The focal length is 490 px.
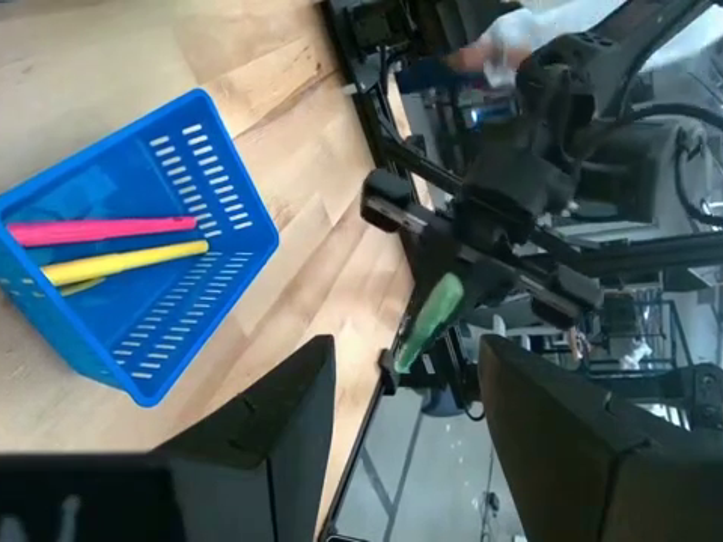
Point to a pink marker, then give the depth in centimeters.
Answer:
(109,228), 27.3 centimeters

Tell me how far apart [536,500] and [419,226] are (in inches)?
11.16

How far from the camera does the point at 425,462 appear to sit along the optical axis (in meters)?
3.089

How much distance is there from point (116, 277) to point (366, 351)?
0.342 meters

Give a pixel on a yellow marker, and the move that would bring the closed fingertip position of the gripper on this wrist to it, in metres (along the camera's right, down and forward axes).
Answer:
(122, 264), offset (-0.149, -0.024, 0.172)

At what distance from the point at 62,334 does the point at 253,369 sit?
0.183 metres

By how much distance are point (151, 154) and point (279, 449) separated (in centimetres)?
30.1

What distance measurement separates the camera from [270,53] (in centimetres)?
46.7

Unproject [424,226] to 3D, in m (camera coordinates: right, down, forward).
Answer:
(0.045, -0.032, 0.349)

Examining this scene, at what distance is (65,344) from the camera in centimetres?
23.6

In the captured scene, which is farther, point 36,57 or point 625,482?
point 36,57

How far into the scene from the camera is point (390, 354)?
0.634 m

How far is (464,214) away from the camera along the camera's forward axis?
0.337 metres

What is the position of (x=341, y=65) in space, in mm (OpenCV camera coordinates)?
(-25, -254, 604)

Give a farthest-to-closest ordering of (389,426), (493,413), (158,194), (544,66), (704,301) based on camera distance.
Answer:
(704,301)
(389,426)
(544,66)
(158,194)
(493,413)

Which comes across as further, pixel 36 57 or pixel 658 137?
pixel 658 137

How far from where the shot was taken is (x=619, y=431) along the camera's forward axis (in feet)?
0.206

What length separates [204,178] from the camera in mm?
324

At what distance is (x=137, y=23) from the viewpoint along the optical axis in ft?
1.069
